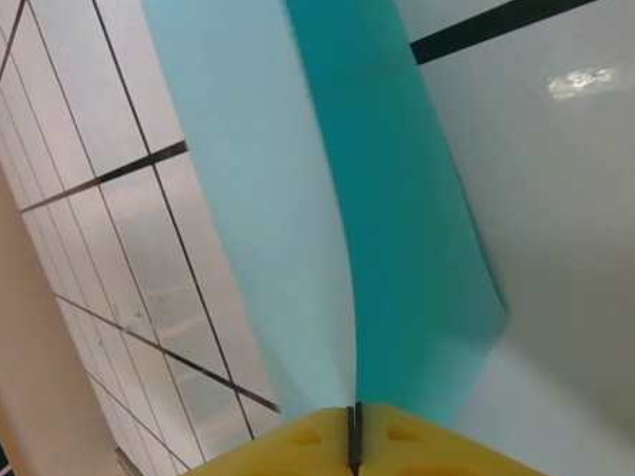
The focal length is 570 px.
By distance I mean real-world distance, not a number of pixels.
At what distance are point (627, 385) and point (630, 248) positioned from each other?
0.076 ft

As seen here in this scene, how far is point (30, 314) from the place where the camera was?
684 mm

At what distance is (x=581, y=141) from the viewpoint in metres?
0.076

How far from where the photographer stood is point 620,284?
3.11 inches

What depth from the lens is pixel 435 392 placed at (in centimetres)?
11.0

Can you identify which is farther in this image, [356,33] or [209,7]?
[209,7]

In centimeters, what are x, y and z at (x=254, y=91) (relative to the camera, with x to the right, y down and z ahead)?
(-1.4, -3.3, 12.8)

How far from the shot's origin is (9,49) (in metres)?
0.373

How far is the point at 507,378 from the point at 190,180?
0.130 metres

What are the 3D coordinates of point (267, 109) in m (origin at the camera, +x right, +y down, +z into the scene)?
(-0.011, -0.029, 0.125)

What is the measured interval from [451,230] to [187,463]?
1.142 ft

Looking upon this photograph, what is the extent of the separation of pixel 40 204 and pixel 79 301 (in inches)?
3.71

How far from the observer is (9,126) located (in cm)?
48.9

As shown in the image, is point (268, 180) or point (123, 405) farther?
point (123, 405)

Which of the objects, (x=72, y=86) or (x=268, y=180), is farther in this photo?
(x=72, y=86)

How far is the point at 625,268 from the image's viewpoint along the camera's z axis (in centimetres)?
7.7

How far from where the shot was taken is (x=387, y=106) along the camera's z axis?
0.099 m

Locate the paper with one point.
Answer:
(316, 167)
